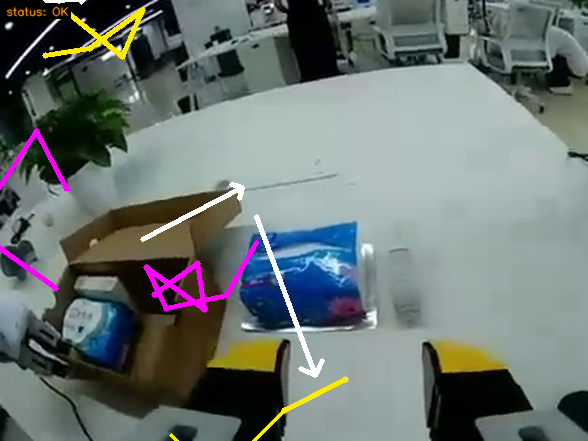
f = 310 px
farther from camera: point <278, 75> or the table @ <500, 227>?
point <278, 75>

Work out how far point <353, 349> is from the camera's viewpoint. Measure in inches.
12 inches

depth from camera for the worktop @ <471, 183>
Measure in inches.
17 inches

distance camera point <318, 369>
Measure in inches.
12 inches

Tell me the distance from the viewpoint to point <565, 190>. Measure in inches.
14 inches

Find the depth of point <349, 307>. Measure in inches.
12 inches

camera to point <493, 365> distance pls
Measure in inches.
3 inches

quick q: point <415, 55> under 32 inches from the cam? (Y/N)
N

